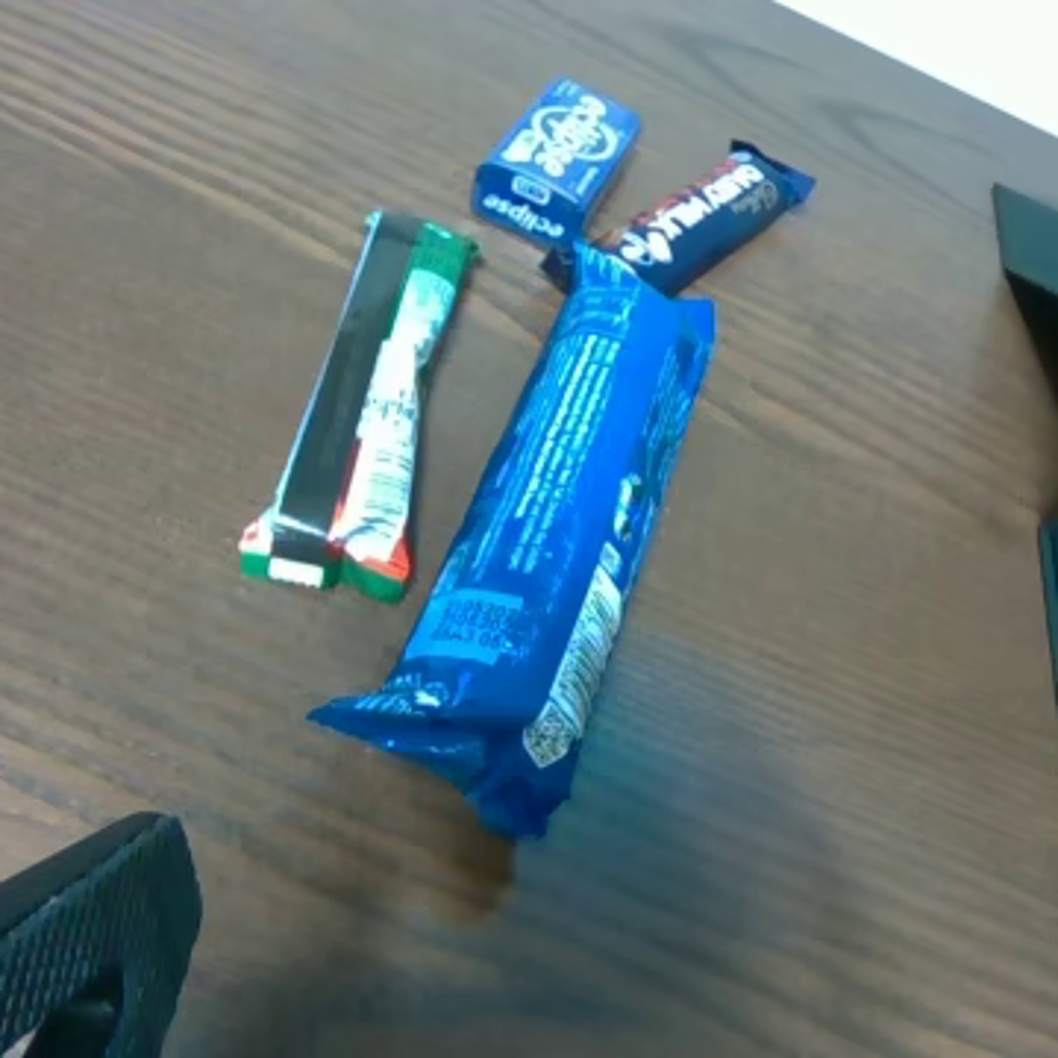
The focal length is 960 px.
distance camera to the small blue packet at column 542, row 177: 324 millimetres
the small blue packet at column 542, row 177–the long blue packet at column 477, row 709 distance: 207 millimetres
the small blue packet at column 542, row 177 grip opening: 39 millimetres
